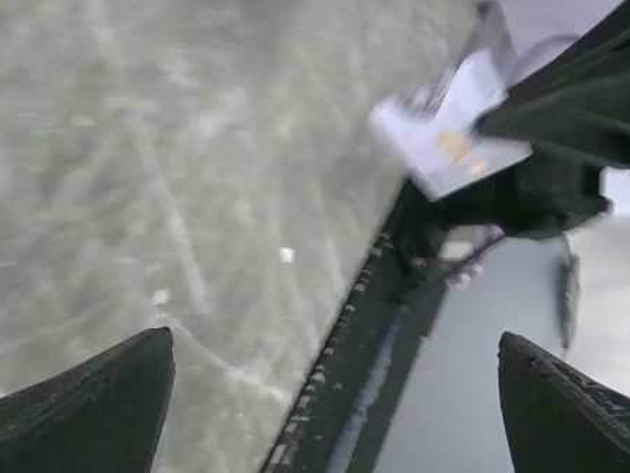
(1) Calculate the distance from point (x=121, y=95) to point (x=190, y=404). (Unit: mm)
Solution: 167 millimetres.
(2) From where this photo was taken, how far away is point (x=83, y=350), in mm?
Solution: 290 millimetres.
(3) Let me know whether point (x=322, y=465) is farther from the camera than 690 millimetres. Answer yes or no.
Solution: No.
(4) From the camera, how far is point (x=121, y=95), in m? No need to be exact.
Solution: 0.31 metres.
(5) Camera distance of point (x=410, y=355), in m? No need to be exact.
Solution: 0.54 metres.
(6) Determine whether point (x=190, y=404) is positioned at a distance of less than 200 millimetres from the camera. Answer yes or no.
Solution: No.
